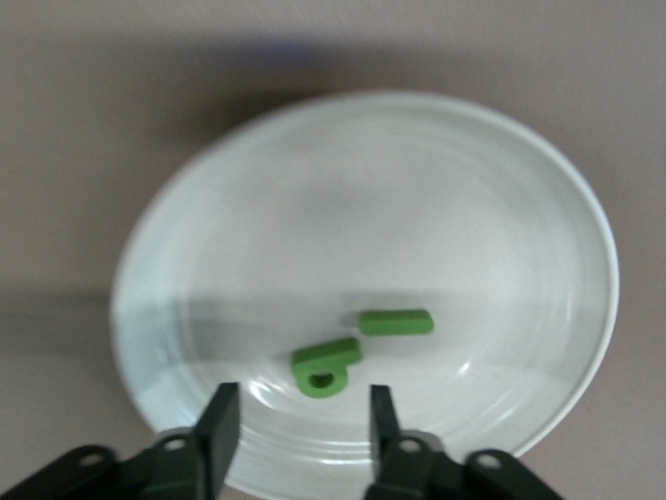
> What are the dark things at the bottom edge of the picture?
They are the two black jaws of the gripper.
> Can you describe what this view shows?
A round, whitish dish sits on a plain beige-grey surface, with two small green pieces lying in it. The black jaws of a gripper reach in from the bottom edge. The picture is a little blurry, and a shadow falls across the surface and the dish.
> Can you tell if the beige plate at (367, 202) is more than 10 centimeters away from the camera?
Yes
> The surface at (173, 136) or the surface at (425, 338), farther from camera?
Probably the surface at (425, 338).
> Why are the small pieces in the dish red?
They aren't red; both of the small pieces are green.
